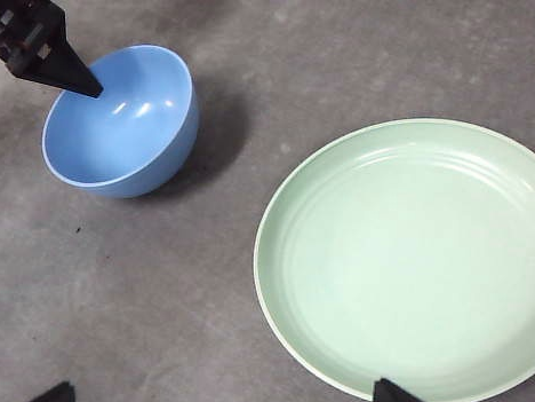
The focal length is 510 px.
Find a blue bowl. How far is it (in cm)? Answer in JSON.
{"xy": [117, 143], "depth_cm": 46.2}
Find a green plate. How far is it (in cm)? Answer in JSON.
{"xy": [416, 262], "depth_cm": 34.4}
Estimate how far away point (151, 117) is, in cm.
46.3
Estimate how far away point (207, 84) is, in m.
0.47
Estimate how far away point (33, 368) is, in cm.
40.3
